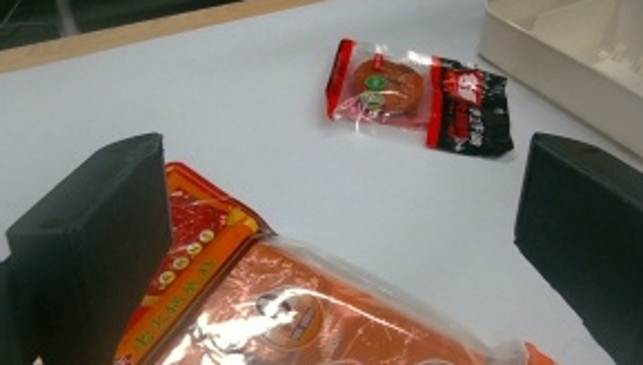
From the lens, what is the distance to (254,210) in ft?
1.037

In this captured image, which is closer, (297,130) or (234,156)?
(234,156)

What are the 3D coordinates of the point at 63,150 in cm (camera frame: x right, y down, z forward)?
(-18.3, -2.3, 34.0)

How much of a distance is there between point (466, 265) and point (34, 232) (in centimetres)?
27.0

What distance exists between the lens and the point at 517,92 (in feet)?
1.451

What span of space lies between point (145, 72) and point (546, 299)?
35.5cm

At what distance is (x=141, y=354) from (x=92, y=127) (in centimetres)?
20.2

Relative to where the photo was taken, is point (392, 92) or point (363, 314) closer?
point (363, 314)

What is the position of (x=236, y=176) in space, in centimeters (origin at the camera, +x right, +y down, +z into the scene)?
(-5.9, -0.4, 33.6)

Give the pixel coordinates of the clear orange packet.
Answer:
[323,359]

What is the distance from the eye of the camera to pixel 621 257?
7.9 centimetres

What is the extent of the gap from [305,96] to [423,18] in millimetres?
208

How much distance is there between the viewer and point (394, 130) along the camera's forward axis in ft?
1.272

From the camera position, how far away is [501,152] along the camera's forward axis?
1.221ft

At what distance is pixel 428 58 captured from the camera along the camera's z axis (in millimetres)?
442

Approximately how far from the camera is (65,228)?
0.220ft

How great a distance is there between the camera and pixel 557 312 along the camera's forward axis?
0.281 meters

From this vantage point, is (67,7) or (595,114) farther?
(67,7)
